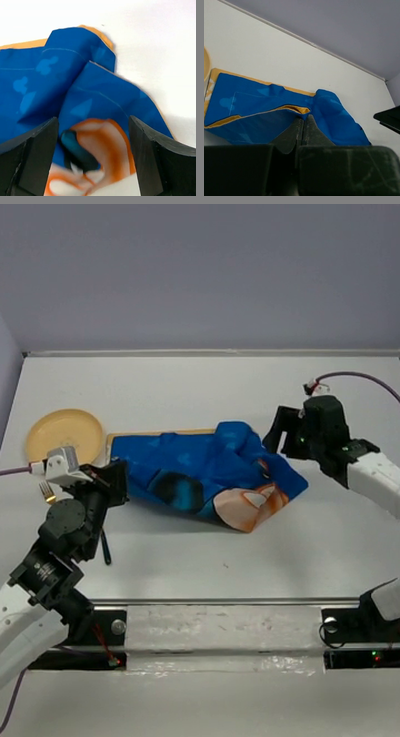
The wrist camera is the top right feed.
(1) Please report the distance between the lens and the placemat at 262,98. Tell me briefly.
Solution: 40.6 centimetres, roughly.
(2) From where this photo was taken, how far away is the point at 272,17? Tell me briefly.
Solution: Depth: 60.7 centimetres.
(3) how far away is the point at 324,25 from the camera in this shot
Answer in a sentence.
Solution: It's roughly 63.9 centimetres from the lens.
